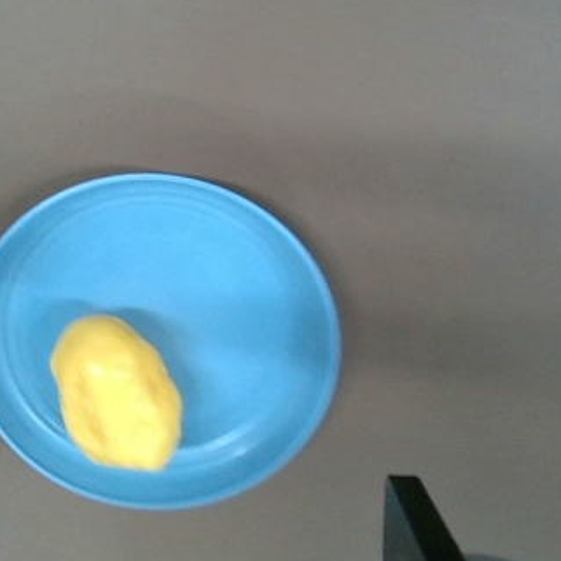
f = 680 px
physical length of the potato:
0.082 m.
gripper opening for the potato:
0.058 m.
